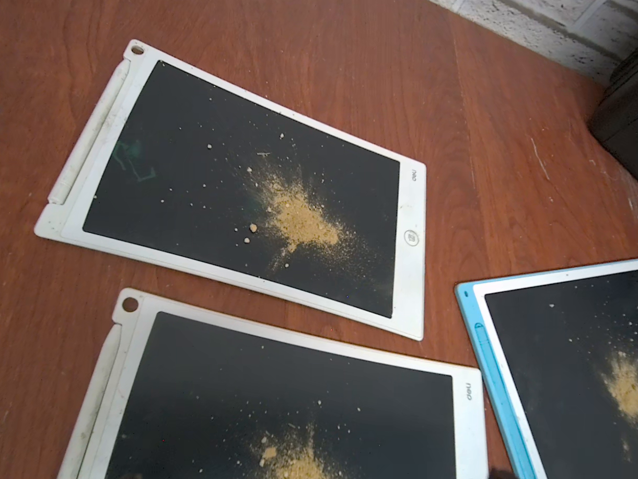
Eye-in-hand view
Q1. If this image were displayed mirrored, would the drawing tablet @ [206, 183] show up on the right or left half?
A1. right

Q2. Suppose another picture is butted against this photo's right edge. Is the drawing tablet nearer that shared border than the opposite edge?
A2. no

